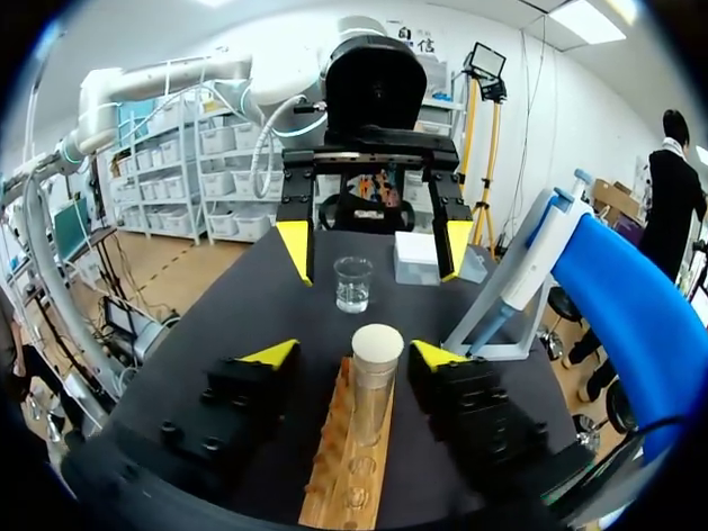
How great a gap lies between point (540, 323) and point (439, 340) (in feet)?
5.427

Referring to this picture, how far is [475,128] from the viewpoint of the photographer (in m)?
1.725

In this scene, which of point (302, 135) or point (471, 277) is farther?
point (471, 277)

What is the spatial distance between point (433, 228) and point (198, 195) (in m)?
2.792

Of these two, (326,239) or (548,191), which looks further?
(326,239)

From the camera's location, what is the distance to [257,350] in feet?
1.091

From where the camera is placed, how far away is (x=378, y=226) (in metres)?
1.311

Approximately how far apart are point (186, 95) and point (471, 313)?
2.888 metres

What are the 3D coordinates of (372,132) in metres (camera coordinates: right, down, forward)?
(0.013, -0.097, 0.154)

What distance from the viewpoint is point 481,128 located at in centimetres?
171.5

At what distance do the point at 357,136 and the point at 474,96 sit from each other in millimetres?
1700

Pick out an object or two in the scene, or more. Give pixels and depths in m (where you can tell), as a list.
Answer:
- rack (340,467)
- pipette (532,267): 0.165 m
- tube (375,372)

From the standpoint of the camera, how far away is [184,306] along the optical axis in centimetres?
141.7

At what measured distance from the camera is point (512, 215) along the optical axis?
2074 millimetres

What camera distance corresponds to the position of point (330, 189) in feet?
5.795

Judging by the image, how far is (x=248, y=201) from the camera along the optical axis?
2.347 metres

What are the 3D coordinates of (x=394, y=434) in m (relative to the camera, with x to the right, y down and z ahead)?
(0.048, 0.202, 0.228)
